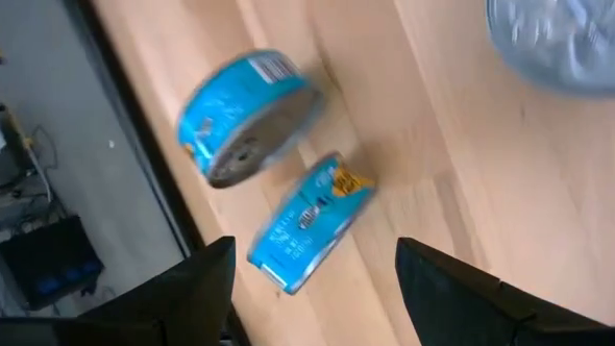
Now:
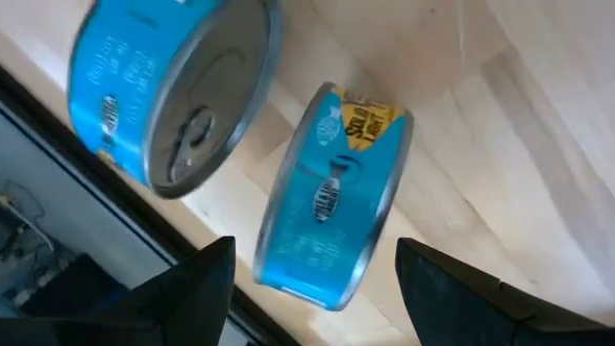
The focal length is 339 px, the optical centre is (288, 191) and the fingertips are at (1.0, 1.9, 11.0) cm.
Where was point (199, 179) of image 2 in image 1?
[232, 182]
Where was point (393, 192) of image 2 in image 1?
[347, 225]
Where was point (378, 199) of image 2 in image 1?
[338, 226]
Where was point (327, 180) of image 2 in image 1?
[312, 206]
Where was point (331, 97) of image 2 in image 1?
[333, 160]
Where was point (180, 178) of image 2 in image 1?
[222, 176]
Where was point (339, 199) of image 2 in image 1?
[315, 219]
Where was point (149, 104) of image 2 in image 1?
[228, 129]
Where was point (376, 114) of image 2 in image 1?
[355, 179]
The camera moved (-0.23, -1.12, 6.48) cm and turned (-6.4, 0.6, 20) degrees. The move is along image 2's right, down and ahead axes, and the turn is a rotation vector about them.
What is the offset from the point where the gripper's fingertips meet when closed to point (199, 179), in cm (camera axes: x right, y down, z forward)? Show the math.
In image 1: (232, 182)
Lens distortion: small
Corrected for the turn = (232, 182) rotated by (6.4, -0.6, -20) degrees = (222, 165)
Disparity in x = 222 - 199 = 23 px
Pixels from centre = 222 - 288 = -66 px
Depth = (focal length * move right - pixels from centre * move ahead) / disparity = (339 * (-0.23) - (-66) * 6.48) / 23 = (-77.97 - (-427.68)) / 23 = 349.71 / 23 = 15.2 cm
Right of the camera = (x - centre x) * depth / focal length = (199 - 288) * 15.2 / 339 = -4.0 cm
Down from the camera = (y - centre y) * depth / focal length = (179 - 191) * 15.2 / 339 = -0.5 cm
Offset = (right, down, depth) - fingertips = (-4.0, -0.5, 15.2) - (1.0, 1.9, 11.0) = (-5.0, -2.4, 4.2) cm
Between the fingers? no
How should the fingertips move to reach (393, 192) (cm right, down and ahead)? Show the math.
In image 1: (347, 225)
Lens distortion: small
Corrected for the turn = (347, 225) rotated by (6.4, -0.6, -20) degrees = (345, 166)
Disparity in x = 345 - 393 = -48 px
Pixels from centre = 345 - 288 = 57 px
Depth = (focal length * move right - pixels from centre * move ahead) / disparity = (339 * (-0.23) - 57 * 6.48) / (-48) = (-77.97 - 369.36) / (-48) = -447.33 / (-48) = 9.3 cm
Right of the camera = (x - centre x) * depth / focal length = (393 - 288) * 9.3 / 339 = 2.9 cm
Down from the camera = (y - centre y) * depth / focal length = (192 - 191) * 9.3 / 339 = 0.0 cm
Offset = (right, down, depth) - fingertips = (2.9, 0.0, 9.3) - (1.0, 1.9, 11.0) = (1.9, -1.9, -1.7) cm
Between the fingers? no
